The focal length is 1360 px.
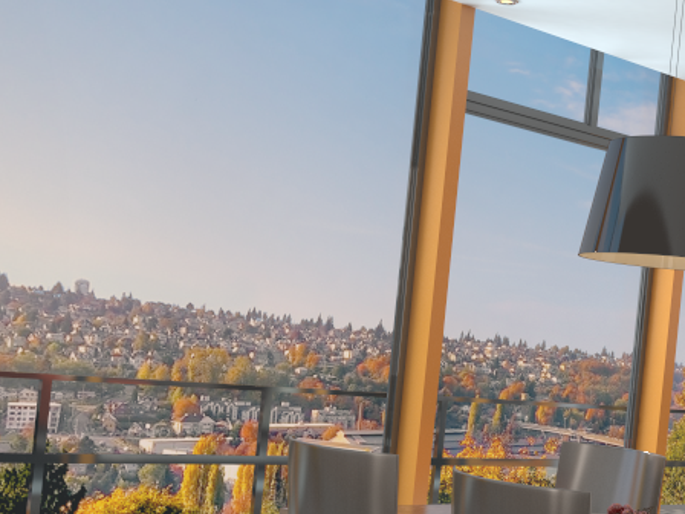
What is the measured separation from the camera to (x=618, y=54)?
27.4 ft

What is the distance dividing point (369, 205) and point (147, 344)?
5.14 ft

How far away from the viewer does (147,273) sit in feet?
21.2

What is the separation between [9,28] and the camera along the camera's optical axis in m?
5.97

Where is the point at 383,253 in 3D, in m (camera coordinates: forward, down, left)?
(7.45, -0.02, -0.22)

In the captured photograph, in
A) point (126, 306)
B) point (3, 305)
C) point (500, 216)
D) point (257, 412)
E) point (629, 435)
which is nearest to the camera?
point (3, 305)

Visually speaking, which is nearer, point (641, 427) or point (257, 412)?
point (257, 412)

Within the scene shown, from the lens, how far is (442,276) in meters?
7.48

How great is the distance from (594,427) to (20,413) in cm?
409

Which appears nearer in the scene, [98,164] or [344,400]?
[98,164]

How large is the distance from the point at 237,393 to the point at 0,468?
131cm

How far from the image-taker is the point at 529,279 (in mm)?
8248

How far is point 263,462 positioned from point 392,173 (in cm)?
174

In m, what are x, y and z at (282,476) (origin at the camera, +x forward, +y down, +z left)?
(7.02, 1.14, 0.31)

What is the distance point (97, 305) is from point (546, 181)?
3.21 meters

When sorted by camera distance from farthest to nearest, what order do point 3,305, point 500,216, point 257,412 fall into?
point 500,216 > point 257,412 > point 3,305

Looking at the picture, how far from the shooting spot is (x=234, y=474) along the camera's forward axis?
22.4 feet

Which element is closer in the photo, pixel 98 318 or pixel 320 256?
pixel 98 318

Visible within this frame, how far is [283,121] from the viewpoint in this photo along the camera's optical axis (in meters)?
6.97

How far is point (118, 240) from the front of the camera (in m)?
6.35

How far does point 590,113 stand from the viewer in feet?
28.1

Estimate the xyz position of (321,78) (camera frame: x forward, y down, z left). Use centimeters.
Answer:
(713, -92, 11)

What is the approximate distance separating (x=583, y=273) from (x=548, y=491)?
539cm
